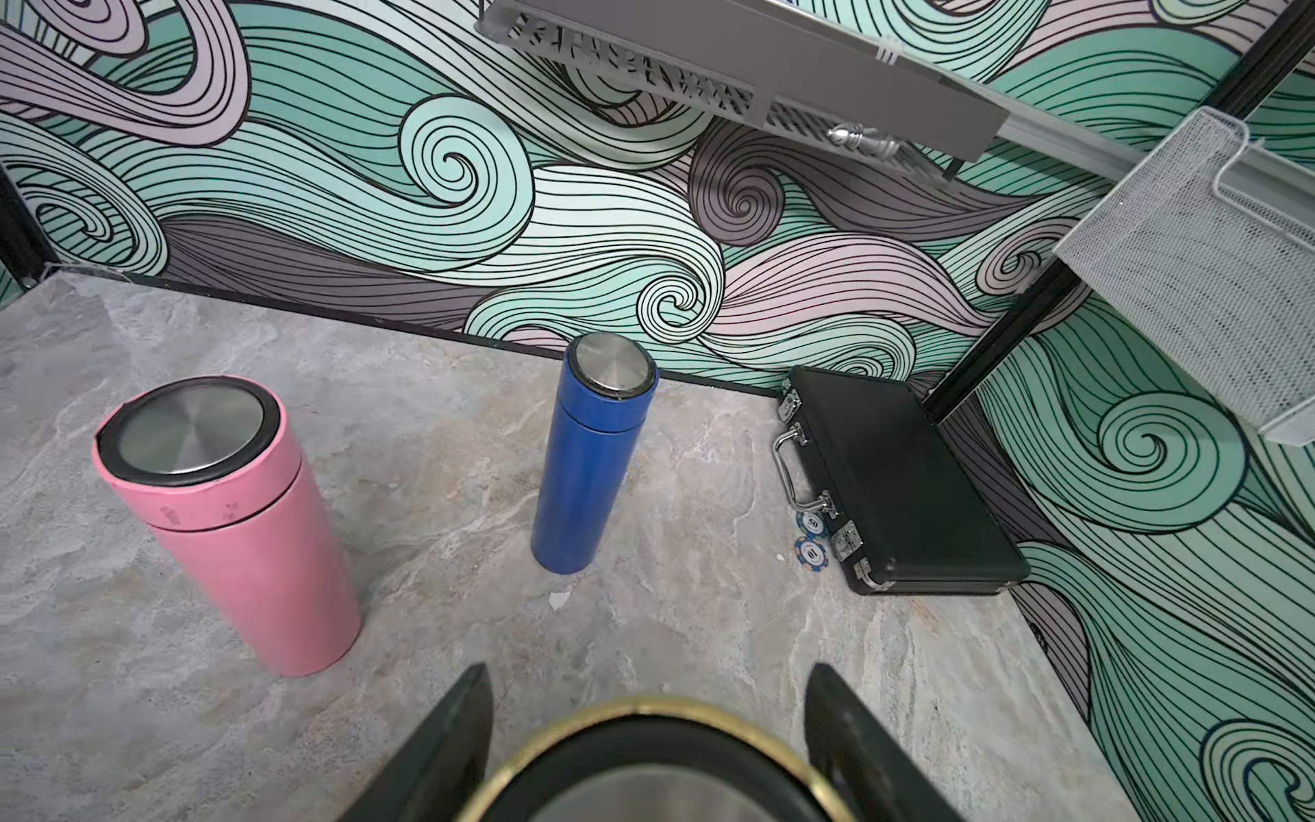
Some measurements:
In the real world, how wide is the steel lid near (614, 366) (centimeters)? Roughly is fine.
6 centimeters

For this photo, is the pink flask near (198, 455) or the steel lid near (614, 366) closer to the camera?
The pink flask

